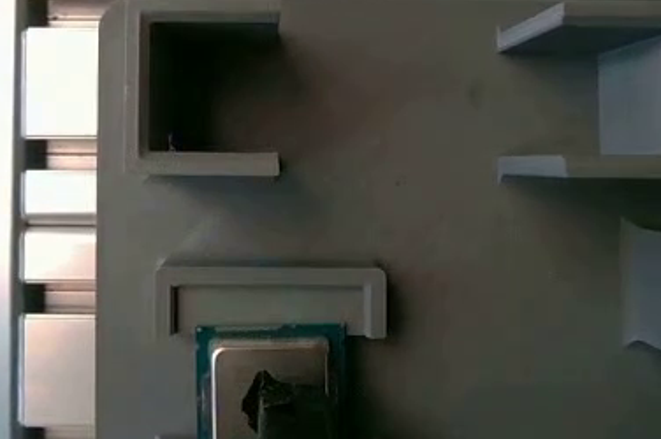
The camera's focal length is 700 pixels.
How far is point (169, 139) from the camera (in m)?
0.173
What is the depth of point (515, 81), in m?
0.187
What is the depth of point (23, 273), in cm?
19.4
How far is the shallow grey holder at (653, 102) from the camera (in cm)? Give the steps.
True size ≈ 3.8 cm
Edge pixels: (604, 4), (604, 178)
Size in the image = 178 − 4 = 174 px
Distance from the camera = focal length × true size ÷ size in the image = 700 × 3.8 ÷ 174 = 15.3 cm
